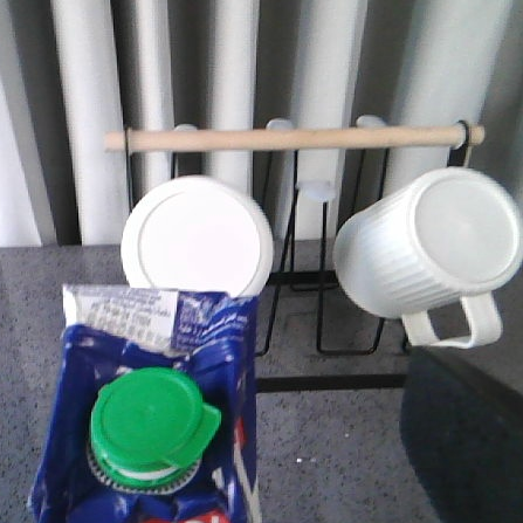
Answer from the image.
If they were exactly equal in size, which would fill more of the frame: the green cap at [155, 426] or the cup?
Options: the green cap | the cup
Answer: the green cap
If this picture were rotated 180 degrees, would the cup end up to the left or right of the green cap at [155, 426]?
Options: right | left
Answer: left
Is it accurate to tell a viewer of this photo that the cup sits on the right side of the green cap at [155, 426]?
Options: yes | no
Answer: yes
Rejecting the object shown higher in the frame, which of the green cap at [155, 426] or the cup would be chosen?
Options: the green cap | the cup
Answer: the green cap
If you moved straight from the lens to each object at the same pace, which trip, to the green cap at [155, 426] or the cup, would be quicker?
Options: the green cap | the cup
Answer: the green cap
